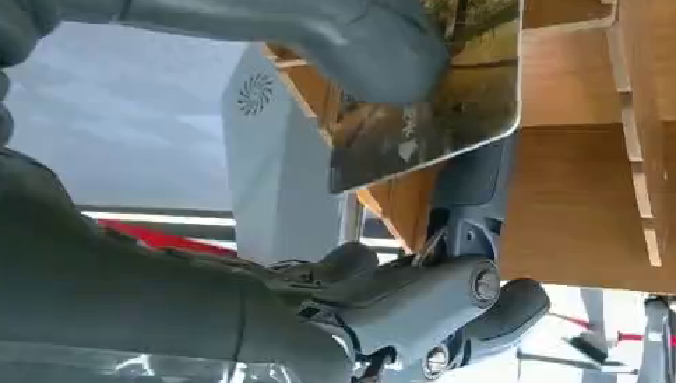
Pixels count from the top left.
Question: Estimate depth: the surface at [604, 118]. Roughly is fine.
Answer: About 21 cm

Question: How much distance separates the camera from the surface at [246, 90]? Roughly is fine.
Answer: About 130 cm

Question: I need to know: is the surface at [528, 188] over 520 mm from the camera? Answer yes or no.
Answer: No

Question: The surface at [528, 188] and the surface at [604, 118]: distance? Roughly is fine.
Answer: About 4 cm

